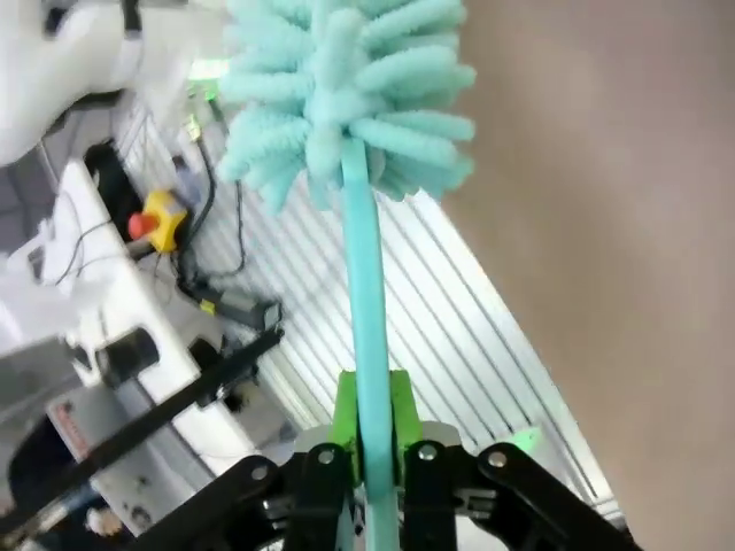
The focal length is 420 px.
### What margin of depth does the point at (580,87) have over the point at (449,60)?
Roughly 15.7 cm.

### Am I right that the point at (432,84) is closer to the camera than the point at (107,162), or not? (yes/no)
Yes.

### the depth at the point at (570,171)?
Depth: 27.3 cm.

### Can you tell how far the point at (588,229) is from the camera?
It's about 28.1 cm away.

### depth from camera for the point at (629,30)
Around 21.3 cm.

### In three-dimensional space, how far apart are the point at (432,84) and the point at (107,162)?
roughly 121.9 cm

